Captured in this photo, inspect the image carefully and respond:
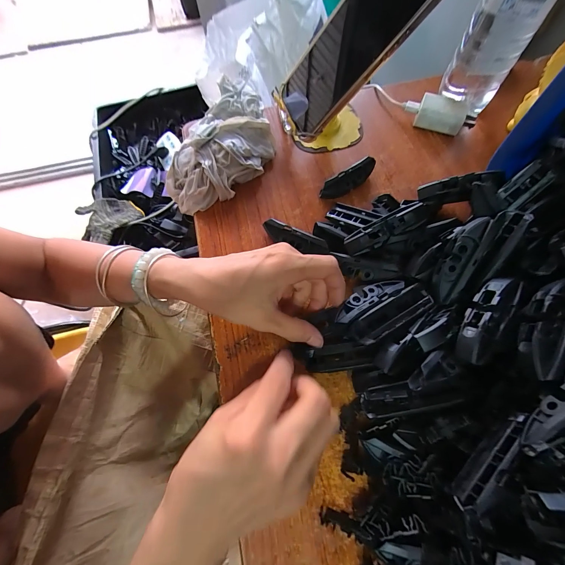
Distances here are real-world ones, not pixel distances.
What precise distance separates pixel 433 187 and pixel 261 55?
0.532 meters

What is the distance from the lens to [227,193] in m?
0.309

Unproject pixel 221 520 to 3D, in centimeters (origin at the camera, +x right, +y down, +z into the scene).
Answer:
(-3.3, 13.1, 15.3)

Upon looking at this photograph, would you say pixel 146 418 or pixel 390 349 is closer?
pixel 390 349

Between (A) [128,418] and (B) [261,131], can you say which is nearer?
(B) [261,131]

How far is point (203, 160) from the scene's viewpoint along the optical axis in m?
0.304

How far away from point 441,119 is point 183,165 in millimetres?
309

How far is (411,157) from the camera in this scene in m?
0.341

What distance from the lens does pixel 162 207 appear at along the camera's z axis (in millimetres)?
715

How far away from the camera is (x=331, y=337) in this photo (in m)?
0.243

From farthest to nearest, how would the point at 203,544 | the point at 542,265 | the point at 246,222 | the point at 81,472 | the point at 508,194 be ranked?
the point at 81,472 → the point at 246,222 → the point at 508,194 → the point at 542,265 → the point at 203,544

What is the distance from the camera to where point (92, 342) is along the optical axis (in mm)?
339

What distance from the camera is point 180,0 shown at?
5.088ft

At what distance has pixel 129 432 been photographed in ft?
1.362

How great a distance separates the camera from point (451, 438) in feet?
0.626

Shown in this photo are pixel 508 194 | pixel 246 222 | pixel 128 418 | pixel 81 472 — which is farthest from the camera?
pixel 128 418

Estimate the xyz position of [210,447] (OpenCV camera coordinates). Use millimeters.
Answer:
(-40, 92, 157)

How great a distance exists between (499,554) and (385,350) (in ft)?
0.398

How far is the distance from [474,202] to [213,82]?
1.247ft

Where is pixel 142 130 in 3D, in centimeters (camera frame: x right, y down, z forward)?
(-42.9, -46.8, 85.7)

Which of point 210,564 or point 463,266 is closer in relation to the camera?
point 210,564

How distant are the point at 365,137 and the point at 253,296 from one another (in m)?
0.271

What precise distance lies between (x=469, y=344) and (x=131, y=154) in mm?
946
